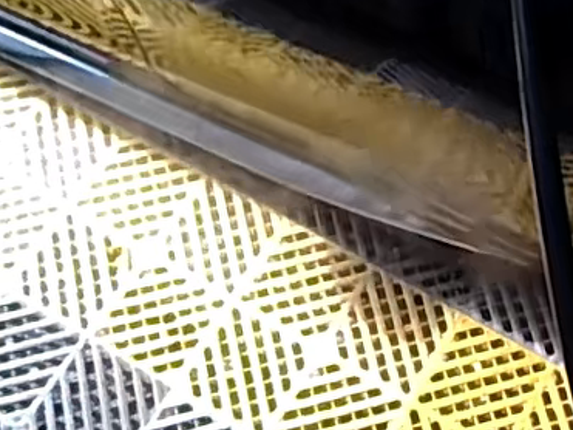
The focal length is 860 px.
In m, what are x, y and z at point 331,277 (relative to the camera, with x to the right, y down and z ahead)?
(0.091, 0.127, 1.760)

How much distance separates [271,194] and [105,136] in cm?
38.9

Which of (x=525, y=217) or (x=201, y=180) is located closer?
(x=525, y=217)

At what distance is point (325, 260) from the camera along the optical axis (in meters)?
1.775

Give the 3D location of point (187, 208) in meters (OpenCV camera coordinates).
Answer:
(-0.197, -0.012, 1.868)

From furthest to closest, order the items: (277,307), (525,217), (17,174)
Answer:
(17,174), (277,307), (525,217)

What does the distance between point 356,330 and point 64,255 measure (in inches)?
24.13

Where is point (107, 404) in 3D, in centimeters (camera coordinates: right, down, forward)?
(-33.8, 36.7, 173.4)

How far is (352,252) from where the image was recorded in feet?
5.771

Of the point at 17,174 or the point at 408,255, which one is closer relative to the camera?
the point at 408,255

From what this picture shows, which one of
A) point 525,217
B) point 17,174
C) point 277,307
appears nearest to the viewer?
point 525,217

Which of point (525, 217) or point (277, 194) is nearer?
point (525, 217)

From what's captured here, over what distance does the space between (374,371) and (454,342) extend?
16.8cm

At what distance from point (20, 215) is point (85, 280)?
21.9 cm

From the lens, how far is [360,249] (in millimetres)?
1746

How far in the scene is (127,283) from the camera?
1828 millimetres

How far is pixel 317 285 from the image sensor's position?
175.8 centimetres

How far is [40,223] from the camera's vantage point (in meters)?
1.912

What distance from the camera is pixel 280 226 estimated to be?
1.811m

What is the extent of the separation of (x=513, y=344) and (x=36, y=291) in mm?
958

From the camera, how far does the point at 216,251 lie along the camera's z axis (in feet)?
5.924

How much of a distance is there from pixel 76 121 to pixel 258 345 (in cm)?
65.4

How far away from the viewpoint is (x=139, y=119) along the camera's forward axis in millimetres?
1832
